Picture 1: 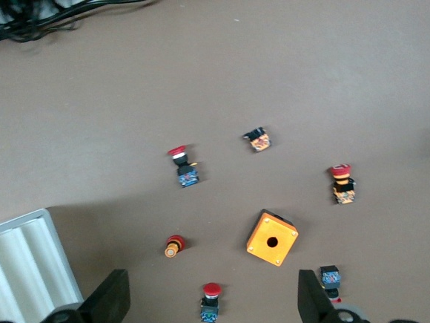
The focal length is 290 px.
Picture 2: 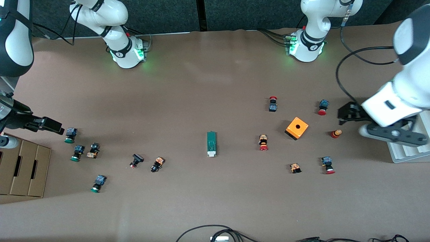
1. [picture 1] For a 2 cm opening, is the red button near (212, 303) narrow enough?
nope
